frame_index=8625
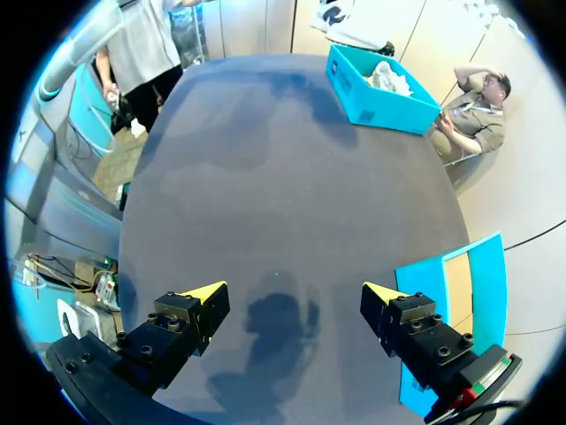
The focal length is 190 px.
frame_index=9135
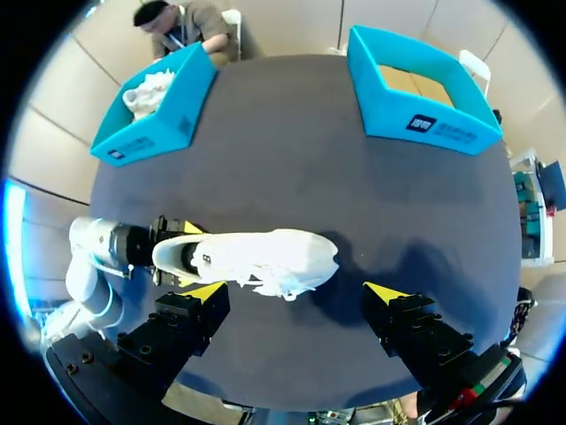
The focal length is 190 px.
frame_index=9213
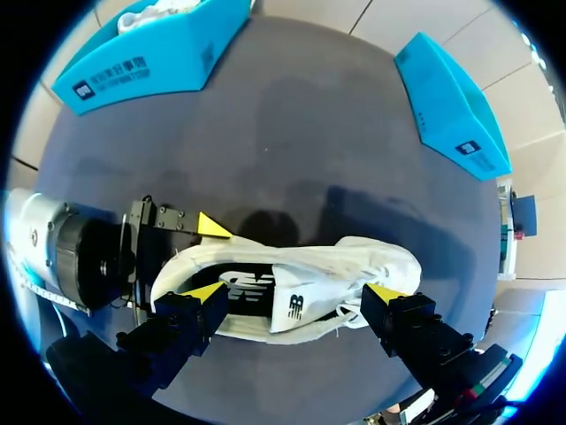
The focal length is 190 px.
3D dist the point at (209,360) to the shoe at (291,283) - 20 cm
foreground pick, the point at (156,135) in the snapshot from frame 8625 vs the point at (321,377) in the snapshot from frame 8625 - the point at (321,377) in the snapshot from frame 8625
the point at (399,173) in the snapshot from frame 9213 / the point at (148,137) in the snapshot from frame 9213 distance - 39 cm
